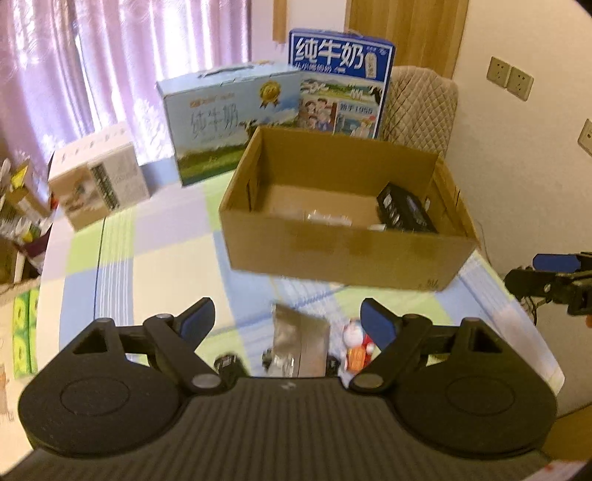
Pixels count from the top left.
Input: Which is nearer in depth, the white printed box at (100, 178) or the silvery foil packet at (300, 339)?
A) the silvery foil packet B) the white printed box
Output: A
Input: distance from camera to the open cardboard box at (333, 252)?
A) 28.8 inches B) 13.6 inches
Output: B
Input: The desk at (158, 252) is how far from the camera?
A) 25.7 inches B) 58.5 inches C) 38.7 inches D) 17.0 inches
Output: D
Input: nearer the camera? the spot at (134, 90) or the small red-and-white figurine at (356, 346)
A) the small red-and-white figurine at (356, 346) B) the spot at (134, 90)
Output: A
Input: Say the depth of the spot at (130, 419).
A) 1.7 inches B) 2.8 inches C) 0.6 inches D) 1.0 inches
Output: A
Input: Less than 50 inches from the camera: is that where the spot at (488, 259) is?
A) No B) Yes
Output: B
